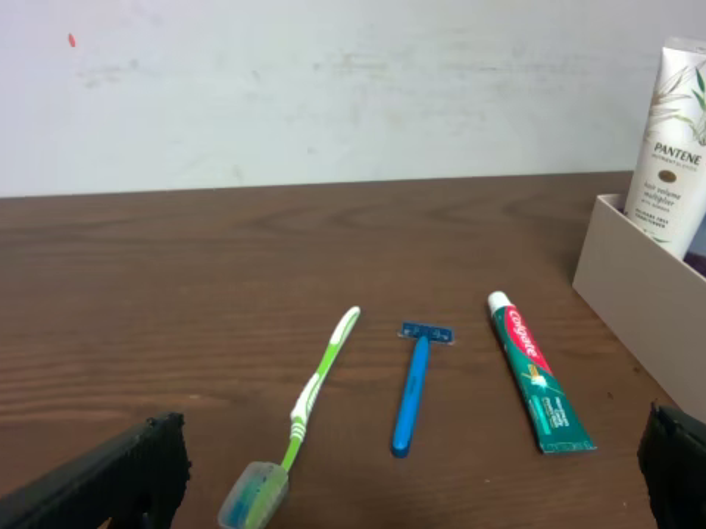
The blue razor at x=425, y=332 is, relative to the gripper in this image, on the right.
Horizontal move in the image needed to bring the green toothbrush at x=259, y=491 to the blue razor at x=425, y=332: right.
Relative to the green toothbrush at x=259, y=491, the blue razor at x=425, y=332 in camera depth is farther.
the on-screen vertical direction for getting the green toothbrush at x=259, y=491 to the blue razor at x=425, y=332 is up
